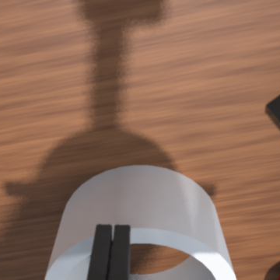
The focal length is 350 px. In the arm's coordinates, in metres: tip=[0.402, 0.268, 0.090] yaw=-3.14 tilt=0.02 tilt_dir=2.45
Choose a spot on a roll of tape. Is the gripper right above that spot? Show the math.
Roll of tape: at (151, 219)
Where the gripper would land: (120, 166)
Gap right in the image: about 0.015 m
Gap up in the image: about 0.001 m
Image right, in the arm's axes = (cos(yaw), sin(yaw)) = (cos(-3.14), sin(-3.14)) = (-1.000, -0.002)
Image up, in the arm's axes = (-sin(yaw), cos(yaw)) = (0.002, -1.000)
Move = gap right * image right + gap up * image up = 0.015 * (-1.000, -0.002) + 0.001 * (0.002, -1.000) = (-0.015, -0.001) m
Goal = tip + move = (0.402, 0.268) + (-0.015, -0.001) = (0.387, 0.267) m
Length of the move = sqrt((-0.015)^2 + (-0.001)^2) = 0.015 m
Lined up (within 0.02 m)? 0.015 < 0.02, so yes
